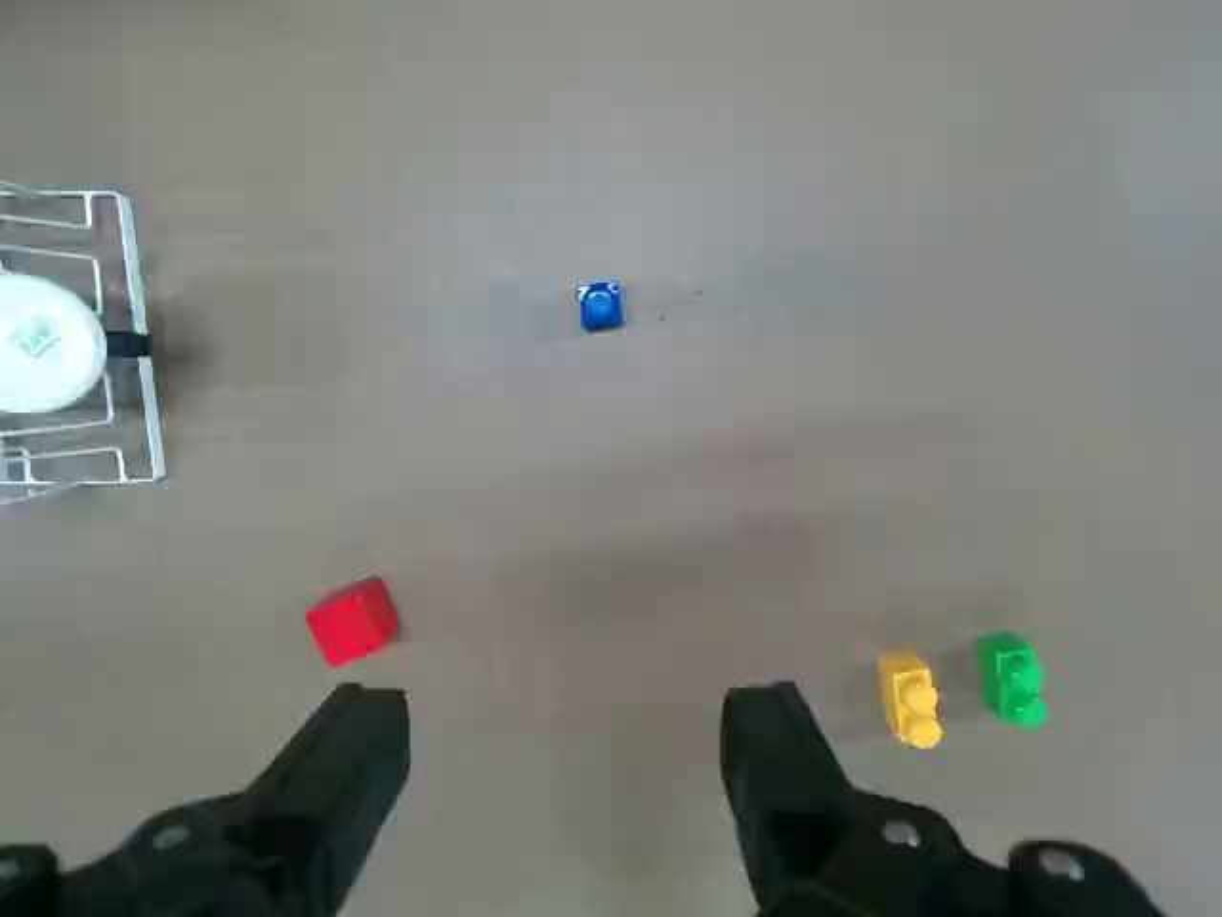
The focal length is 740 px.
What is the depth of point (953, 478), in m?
0.605
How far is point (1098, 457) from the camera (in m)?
0.602
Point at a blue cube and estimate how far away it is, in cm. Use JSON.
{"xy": [600, 304], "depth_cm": 54.0}
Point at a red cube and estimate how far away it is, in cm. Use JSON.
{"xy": [354, 621], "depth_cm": 57.3}
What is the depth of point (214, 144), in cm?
56.3
